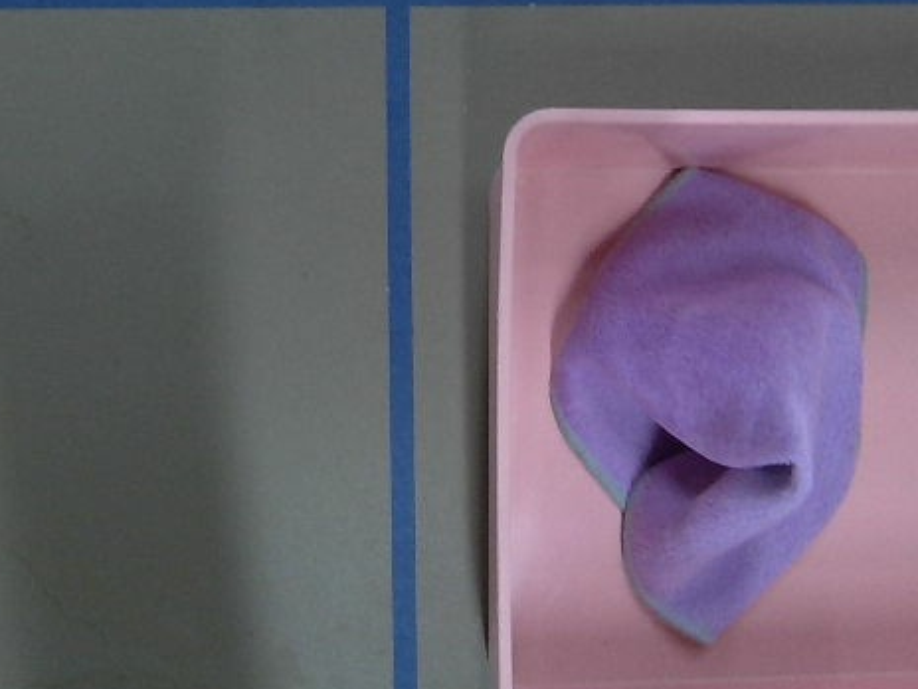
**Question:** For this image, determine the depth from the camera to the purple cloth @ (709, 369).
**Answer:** Roughly 32.0cm from the viewpoint.

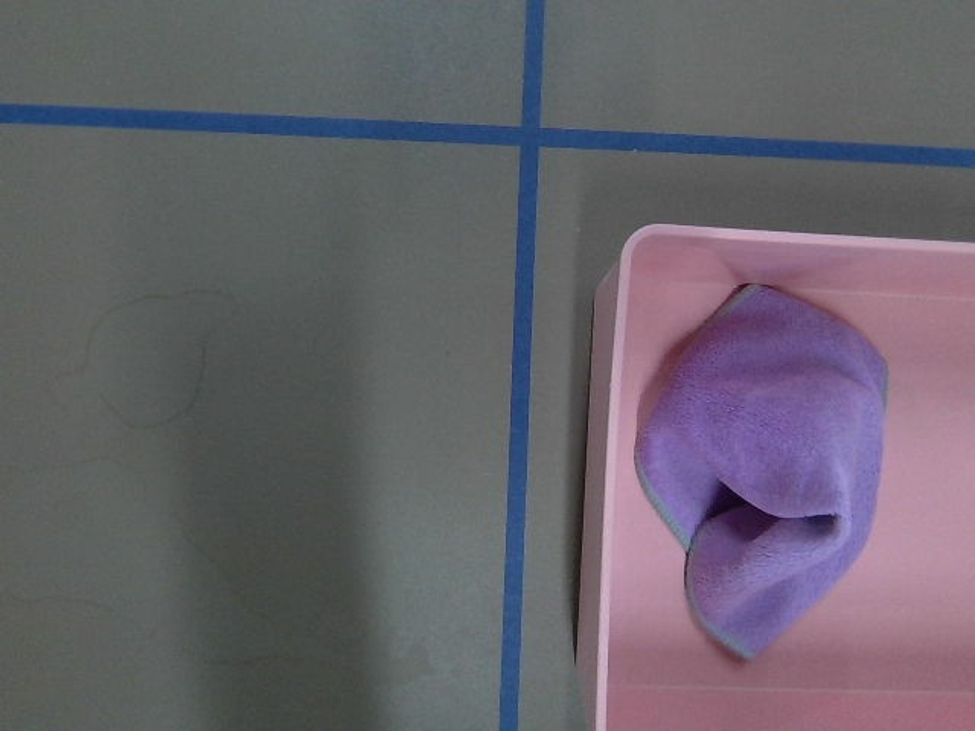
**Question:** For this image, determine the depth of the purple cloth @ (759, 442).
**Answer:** Roughly 31.6cm from the viewpoint.

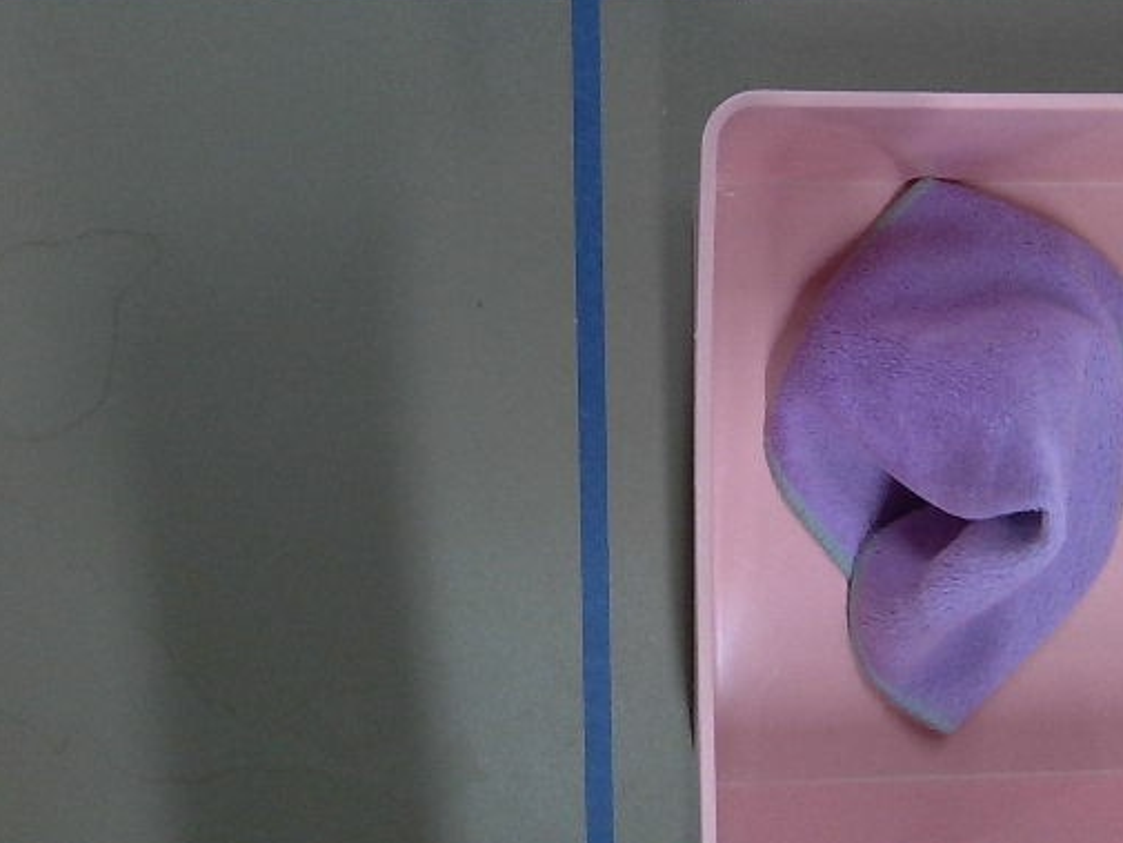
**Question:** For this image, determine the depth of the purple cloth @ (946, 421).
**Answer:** Roughly 30.9cm from the viewpoint.

